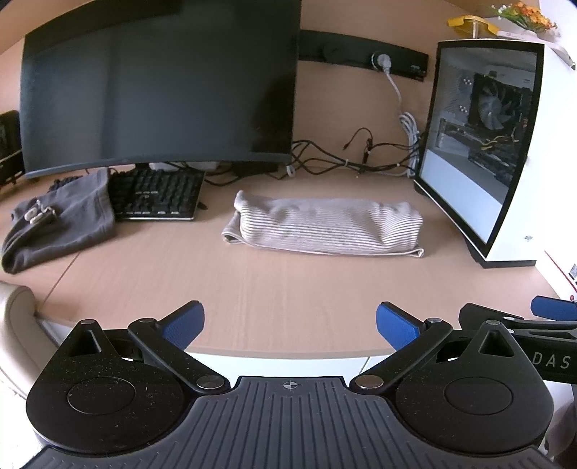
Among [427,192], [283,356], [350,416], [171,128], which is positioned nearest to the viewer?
[350,416]

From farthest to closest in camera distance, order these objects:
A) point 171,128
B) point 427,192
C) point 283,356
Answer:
point 427,192, point 171,128, point 283,356

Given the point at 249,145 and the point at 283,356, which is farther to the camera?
the point at 249,145

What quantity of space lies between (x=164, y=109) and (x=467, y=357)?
560mm

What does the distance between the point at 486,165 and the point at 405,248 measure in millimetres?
236

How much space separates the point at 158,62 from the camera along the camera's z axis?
0.397 metres

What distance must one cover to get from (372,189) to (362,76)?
11.61 inches

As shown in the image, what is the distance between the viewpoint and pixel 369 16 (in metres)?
0.486

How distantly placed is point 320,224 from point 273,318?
156 millimetres

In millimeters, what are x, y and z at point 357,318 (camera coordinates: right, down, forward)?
(84, 97, 312)

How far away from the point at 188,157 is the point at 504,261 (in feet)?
2.137

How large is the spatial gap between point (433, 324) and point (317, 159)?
2.130 feet

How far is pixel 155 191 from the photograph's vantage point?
0.483m

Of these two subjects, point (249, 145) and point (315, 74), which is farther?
point (315, 74)

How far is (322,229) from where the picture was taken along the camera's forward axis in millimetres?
390

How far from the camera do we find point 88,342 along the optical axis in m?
0.072

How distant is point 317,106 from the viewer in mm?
627

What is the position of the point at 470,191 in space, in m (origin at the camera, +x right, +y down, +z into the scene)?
(0.362, -0.093, 0.445)

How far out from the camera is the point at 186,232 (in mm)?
446

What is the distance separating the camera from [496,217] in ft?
1.199

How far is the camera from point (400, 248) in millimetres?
402

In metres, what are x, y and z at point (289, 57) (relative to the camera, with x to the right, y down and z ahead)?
(0.004, -0.321, 0.406)

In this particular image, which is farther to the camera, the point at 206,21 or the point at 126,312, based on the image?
the point at 206,21
